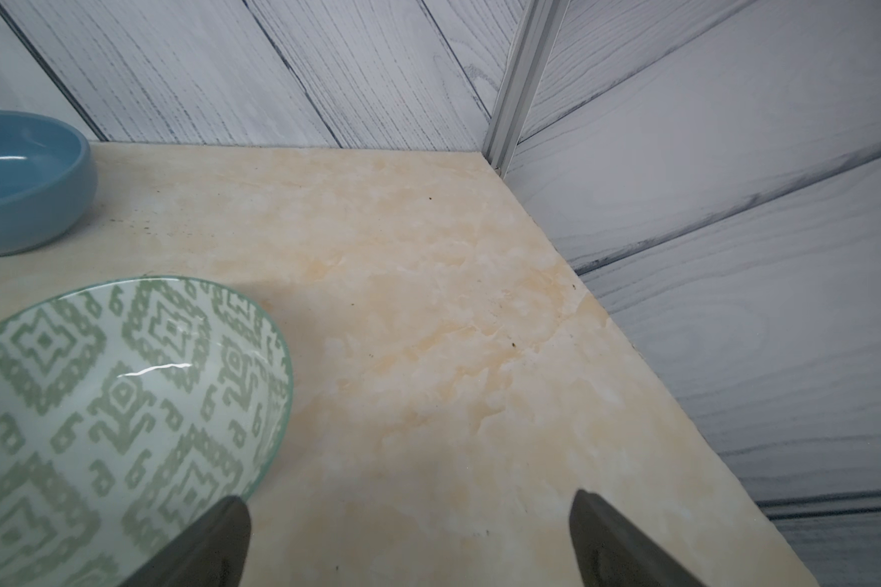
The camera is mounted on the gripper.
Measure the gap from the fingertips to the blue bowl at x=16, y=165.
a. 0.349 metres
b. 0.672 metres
a.

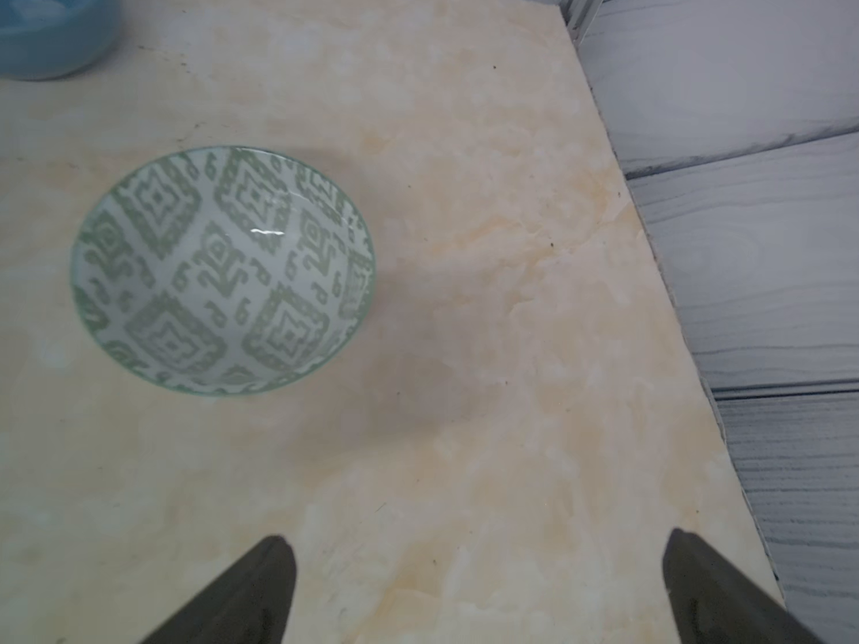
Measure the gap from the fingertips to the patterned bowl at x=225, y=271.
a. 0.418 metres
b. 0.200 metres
b.

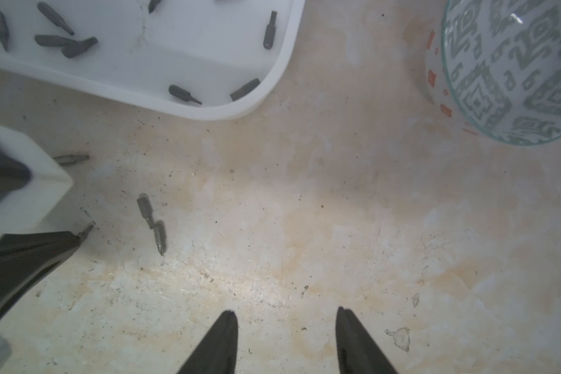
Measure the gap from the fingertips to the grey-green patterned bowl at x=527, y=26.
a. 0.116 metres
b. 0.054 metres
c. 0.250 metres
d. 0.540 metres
c.

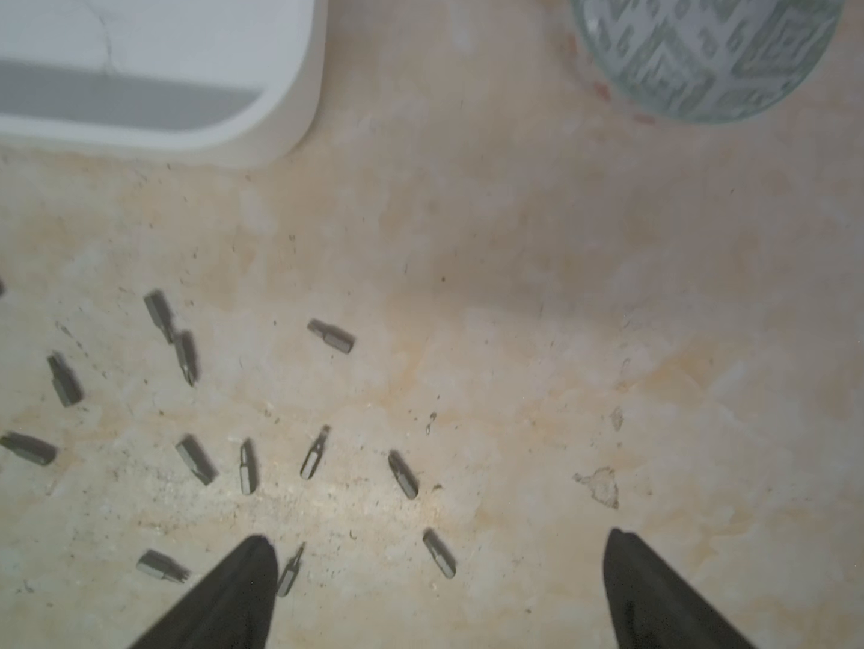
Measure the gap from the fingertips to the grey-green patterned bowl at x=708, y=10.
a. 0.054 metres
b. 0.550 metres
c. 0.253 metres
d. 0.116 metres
c.

